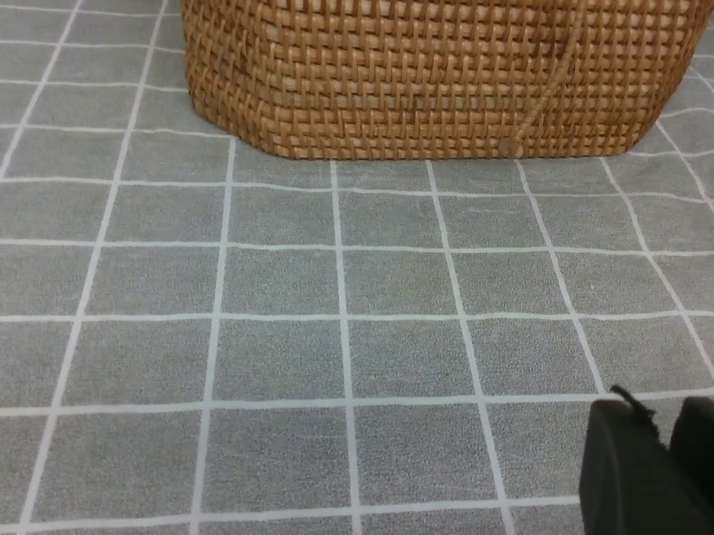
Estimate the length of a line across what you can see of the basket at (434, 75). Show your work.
Physical size ~ 25.4 cm
Opposite edges: (186, 80), (680, 80)
Size in the image = 680 - 186 = 494 px
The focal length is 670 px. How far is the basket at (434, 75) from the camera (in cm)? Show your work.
Depth = focal length * physical size / size in the image = 670 * 25.4 / 494 = 34.4 cm
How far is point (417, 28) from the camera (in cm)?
29.8
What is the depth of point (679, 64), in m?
0.348
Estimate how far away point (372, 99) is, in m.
0.318
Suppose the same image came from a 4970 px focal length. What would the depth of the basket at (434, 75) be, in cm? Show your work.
Depth = focal length * physical size / size in the image = 4970 * 25.4 / 494 = 255.5 cm
